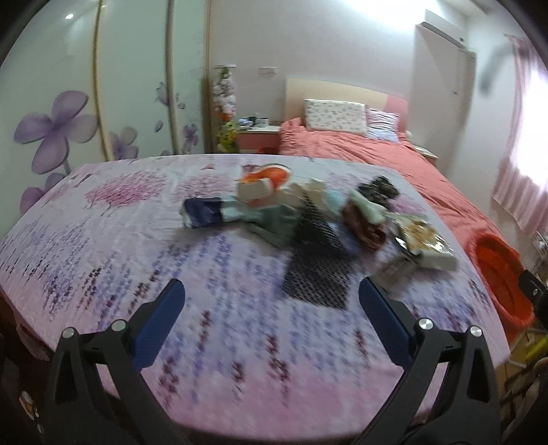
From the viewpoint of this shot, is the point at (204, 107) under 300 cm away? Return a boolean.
true

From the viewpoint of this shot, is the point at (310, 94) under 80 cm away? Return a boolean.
false

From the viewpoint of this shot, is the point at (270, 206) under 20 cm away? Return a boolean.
false

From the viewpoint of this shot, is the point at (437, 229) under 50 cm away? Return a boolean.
true

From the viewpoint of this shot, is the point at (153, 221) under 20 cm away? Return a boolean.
false

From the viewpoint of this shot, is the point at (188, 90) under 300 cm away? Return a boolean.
true

